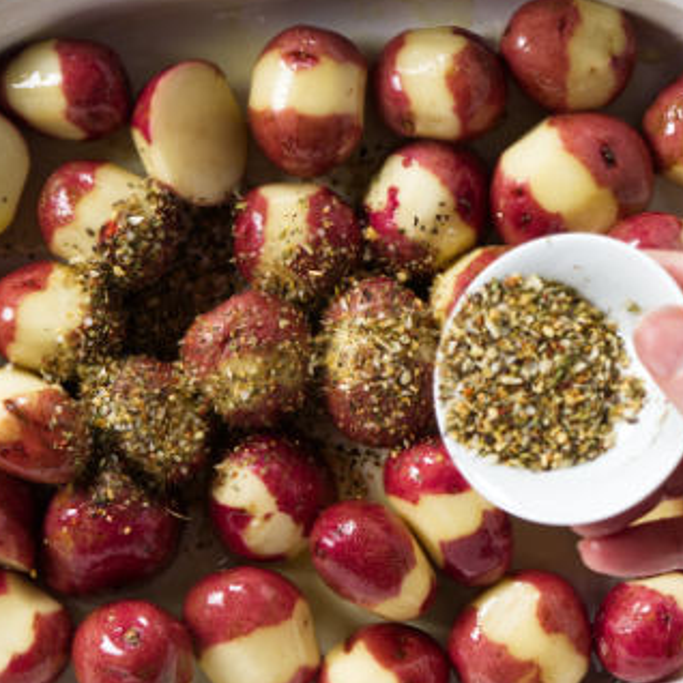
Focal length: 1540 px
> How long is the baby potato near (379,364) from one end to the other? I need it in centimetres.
Around 4.8 centimetres long.
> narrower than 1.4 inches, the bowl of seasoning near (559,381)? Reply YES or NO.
NO
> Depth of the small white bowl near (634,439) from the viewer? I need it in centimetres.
It's roughly 40.8 centimetres from the lens.
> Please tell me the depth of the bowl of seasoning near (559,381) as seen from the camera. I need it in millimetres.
Estimated at 409 millimetres.
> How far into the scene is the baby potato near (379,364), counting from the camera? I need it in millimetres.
431 millimetres or so.
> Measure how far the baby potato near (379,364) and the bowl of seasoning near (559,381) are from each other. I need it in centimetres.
Around 5.2 centimetres, point to point.
